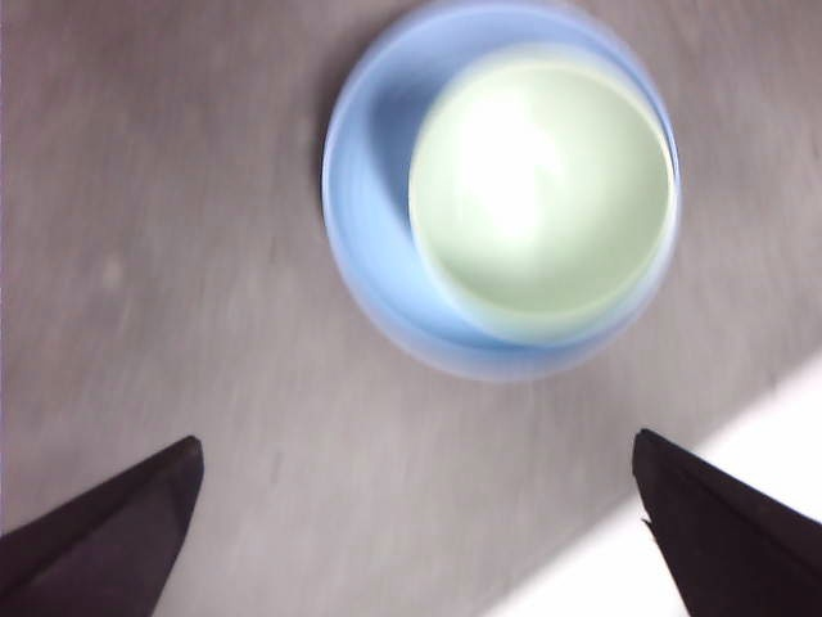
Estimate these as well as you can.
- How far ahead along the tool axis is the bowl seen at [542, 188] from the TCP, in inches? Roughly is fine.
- Approx. 9 inches.
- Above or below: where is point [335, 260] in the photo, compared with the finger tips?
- Point [335, 260] appears above the finger tips in the photo.
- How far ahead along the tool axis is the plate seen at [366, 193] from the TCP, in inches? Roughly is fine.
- Approx. 8 inches.
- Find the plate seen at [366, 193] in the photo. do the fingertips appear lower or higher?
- In the photo, the fingertips appear lower than the plate seen at [366, 193].
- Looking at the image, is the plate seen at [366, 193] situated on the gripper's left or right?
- Left.
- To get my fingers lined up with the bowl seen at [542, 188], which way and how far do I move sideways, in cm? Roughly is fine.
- 7 centimeters right, roughly.
